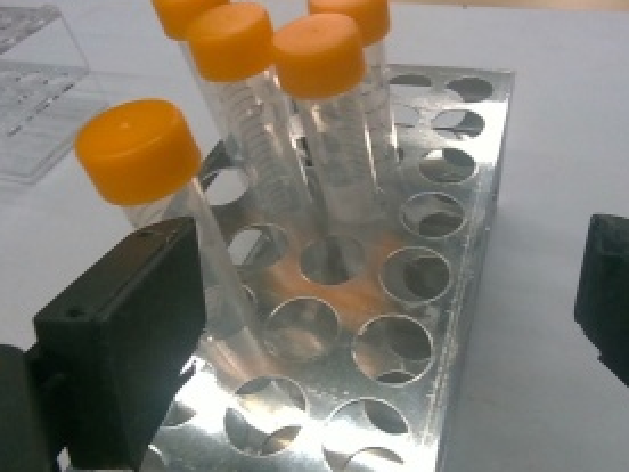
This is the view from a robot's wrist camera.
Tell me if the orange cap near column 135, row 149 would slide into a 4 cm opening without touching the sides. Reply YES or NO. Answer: YES
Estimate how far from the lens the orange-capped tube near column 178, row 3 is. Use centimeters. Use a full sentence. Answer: The orange-capped tube near column 178, row 3 has a depth from the camera of 13.2 cm.
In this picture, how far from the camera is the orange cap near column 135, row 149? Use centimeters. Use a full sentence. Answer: From where the picture was taken, the orange cap near column 135, row 149 is about 8.5 cm away.
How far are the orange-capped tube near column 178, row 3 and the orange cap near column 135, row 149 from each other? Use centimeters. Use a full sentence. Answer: The distance from the orange-capped tube near column 178, row 3 to the orange cap near column 135, row 149 is 6.8 cm.
